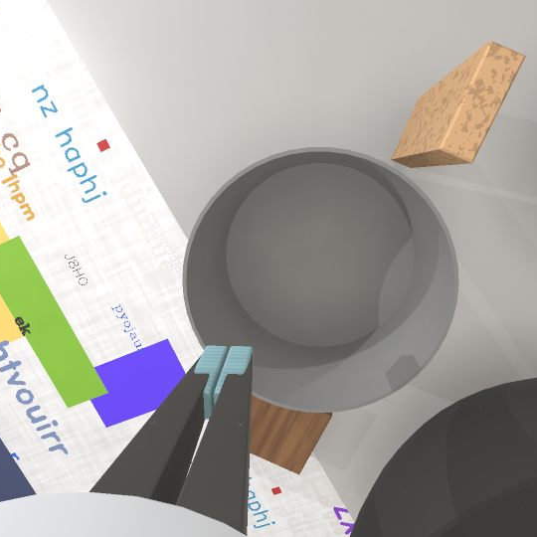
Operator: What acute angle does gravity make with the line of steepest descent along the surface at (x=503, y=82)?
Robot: approximately 89 degrees
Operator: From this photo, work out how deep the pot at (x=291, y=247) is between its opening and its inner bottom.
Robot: approximately 2.5 inches
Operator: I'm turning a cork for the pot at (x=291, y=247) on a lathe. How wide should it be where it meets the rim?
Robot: approximately 4.6 inches
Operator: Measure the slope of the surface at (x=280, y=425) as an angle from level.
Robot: approximately 0 degrees
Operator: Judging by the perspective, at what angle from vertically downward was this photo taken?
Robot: approximately 15 degrees
